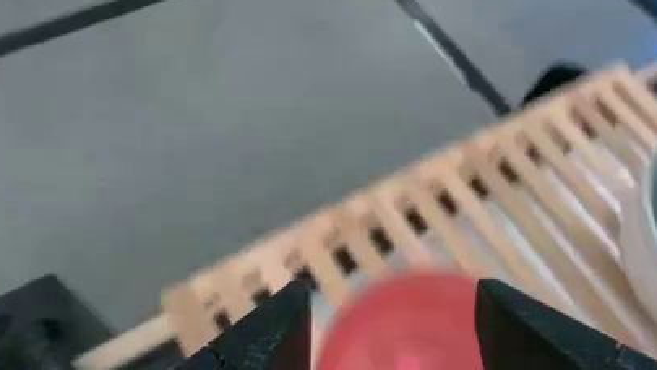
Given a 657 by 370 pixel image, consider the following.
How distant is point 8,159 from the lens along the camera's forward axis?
1.40 metres

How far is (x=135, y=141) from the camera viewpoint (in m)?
1.46

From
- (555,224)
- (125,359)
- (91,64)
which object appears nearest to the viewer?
(555,224)

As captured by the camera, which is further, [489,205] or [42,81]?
[42,81]

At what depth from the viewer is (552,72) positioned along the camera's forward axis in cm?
61.9

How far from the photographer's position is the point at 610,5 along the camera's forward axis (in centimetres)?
196.1

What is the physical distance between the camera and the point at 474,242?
1.084 ft

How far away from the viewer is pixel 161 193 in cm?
139.2

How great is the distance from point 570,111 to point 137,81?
1411mm

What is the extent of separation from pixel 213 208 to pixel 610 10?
163.4 cm

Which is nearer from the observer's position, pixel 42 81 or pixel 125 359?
pixel 125 359

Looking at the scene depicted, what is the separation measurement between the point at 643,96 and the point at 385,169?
1.09 metres

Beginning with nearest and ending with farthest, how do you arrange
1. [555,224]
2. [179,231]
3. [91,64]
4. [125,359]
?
1. [555,224]
2. [125,359]
3. [179,231]
4. [91,64]

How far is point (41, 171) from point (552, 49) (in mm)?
1640

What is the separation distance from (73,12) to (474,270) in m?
1.72

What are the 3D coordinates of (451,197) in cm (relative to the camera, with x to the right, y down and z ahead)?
(8.0, 0.8, 33.9)

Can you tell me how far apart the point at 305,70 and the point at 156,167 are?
0.55 metres

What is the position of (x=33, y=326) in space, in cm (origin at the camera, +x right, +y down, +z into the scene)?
(-35.7, 17.2, 63.6)

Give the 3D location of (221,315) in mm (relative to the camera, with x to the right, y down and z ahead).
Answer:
(-60, 73, 292)

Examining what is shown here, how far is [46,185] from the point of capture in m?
1.37

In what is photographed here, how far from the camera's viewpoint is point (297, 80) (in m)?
1.63

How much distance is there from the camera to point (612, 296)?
326 mm

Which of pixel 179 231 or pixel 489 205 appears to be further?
pixel 179 231
